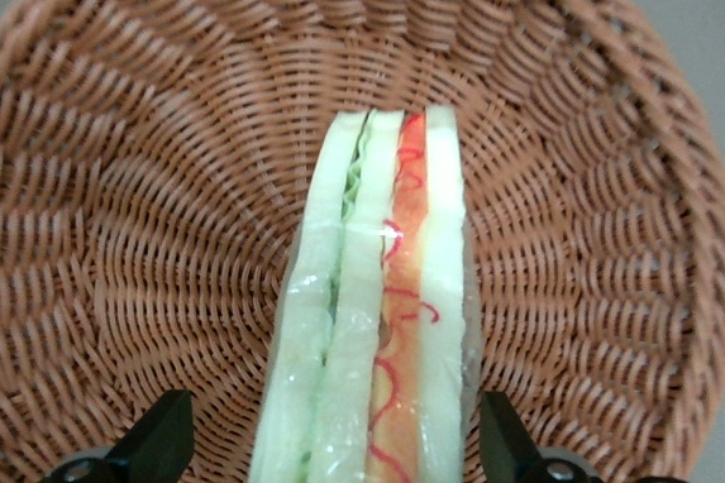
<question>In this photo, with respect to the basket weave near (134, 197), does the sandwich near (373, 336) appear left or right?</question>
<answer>right</answer>
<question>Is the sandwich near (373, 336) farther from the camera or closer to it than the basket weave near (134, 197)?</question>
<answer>closer</answer>
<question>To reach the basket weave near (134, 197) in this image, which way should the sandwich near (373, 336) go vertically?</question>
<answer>up</answer>
